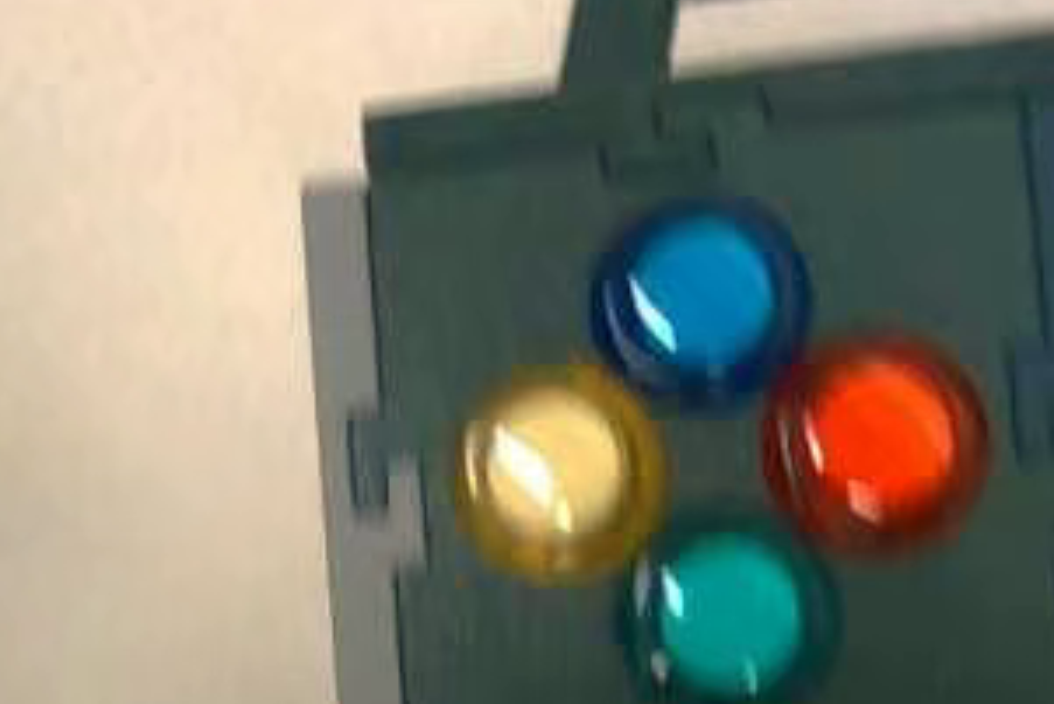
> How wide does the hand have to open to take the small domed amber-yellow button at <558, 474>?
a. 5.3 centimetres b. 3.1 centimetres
b
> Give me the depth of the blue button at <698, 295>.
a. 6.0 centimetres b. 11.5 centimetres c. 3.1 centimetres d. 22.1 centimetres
d
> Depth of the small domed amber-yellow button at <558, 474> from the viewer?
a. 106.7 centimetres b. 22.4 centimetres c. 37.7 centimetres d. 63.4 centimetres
b
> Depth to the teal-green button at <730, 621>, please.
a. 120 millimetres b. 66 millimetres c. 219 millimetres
c
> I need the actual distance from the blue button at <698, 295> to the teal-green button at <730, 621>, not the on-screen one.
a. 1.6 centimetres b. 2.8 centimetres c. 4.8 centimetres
c
